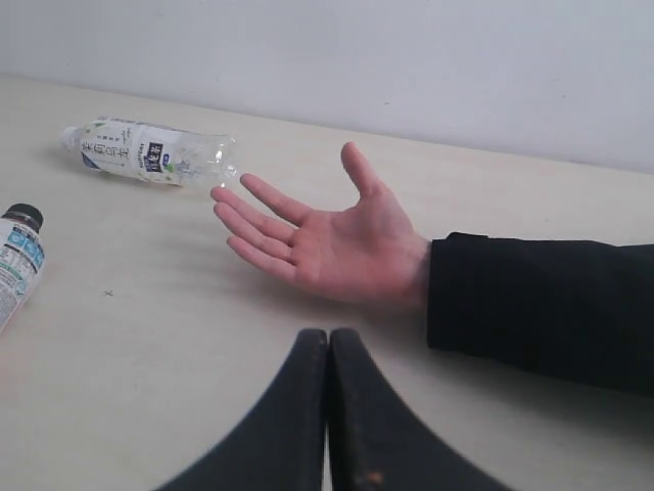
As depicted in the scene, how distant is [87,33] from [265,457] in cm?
81.6

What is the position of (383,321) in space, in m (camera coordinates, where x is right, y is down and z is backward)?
(0.049, 0.080, -0.420)

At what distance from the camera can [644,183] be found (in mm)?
609

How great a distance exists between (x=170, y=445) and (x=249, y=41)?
1.711ft

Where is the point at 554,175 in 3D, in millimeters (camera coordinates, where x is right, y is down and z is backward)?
(280, -62, -621)

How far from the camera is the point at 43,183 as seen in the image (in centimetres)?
57.3

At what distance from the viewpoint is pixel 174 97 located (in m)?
0.769

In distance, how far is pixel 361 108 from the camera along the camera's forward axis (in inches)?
27.17

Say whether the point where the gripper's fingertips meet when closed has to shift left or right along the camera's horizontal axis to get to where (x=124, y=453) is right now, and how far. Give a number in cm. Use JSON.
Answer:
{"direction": "left", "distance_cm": 13.0}

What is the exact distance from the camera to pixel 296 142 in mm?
674

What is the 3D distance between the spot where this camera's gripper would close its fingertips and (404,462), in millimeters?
54

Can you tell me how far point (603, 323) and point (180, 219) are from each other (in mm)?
395

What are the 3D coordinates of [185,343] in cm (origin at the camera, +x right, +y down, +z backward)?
(-11.0, 9.2, -39.7)

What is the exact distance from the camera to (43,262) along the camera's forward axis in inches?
16.87

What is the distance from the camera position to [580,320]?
301 millimetres

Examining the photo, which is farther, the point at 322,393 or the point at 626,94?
the point at 626,94

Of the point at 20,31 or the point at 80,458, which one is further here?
the point at 20,31

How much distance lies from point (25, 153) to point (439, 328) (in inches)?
21.76

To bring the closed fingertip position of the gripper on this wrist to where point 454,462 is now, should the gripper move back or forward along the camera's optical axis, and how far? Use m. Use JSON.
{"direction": "back", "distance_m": 0.053}

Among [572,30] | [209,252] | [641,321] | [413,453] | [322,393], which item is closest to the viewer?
[413,453]

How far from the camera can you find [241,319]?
418mm

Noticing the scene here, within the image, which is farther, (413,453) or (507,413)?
(507,413)

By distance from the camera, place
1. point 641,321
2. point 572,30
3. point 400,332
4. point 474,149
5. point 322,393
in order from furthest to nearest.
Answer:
point 474,149
point 572,30
point 400,332
point 641,321
point 322,393

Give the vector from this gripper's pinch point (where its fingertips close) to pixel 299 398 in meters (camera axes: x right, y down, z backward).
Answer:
(-0.006, -0.005, 0.036)

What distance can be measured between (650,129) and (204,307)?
0.549 meters

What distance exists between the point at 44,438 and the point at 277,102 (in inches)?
20.28

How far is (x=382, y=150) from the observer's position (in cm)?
66.1
